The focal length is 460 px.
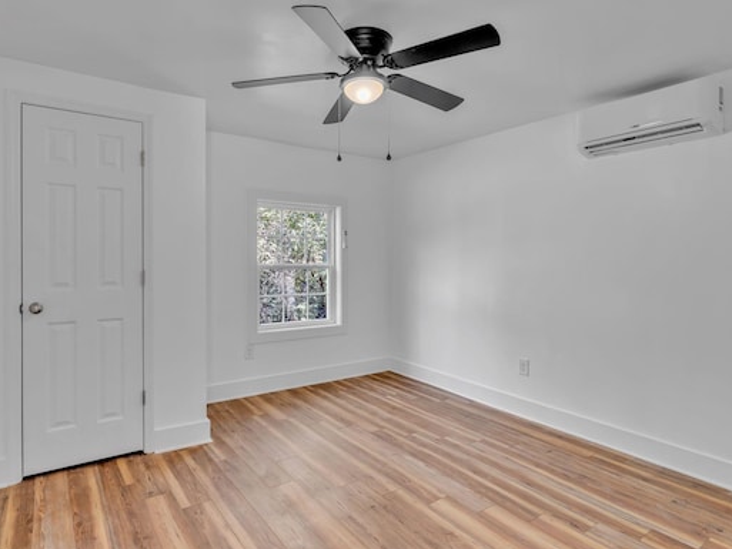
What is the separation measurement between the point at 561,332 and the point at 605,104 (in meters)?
1.64

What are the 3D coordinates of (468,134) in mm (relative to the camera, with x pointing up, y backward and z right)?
(1235, -4025, 905)

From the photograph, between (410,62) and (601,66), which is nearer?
(410,62)

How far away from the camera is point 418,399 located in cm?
413

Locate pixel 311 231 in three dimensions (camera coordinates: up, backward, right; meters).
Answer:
(0.45, -4.72, -0.56)

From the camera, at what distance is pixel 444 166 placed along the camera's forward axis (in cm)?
444

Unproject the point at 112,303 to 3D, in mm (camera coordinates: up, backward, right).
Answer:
(-179, -2873, -1608)

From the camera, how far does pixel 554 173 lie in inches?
139

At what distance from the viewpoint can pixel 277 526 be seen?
2.20 metres

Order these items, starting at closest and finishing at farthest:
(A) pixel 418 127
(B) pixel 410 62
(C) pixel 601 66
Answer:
(B) pixel 410 62
(C) pixel 601 66
(A) pixel 418 127

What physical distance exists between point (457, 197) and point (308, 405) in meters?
2.33

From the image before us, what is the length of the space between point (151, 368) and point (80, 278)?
2.35 feet

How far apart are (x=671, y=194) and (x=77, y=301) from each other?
372cm

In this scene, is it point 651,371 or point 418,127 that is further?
point 418,127

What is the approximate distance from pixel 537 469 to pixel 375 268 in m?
2.73

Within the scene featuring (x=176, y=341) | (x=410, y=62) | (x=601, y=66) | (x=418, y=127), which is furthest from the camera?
(x=418, y=127)

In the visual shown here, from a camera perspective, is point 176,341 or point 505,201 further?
point 505,201

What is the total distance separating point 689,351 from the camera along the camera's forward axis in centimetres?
282

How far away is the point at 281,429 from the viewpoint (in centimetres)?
341

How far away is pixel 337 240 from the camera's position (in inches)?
189

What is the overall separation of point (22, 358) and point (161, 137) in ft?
5.18

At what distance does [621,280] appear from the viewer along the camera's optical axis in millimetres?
3145

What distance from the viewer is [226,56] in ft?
8.10
